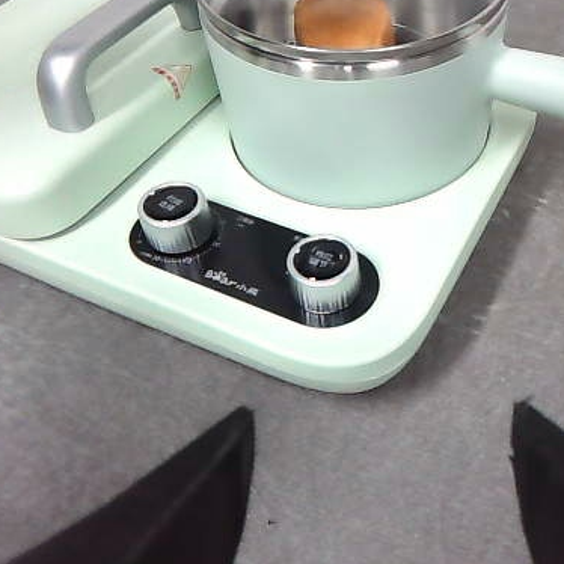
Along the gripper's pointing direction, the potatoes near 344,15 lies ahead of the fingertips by 0.252 m.
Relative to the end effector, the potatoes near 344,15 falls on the left.
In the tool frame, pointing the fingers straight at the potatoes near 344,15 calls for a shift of 0.017 m to the left and 0.065 m up.
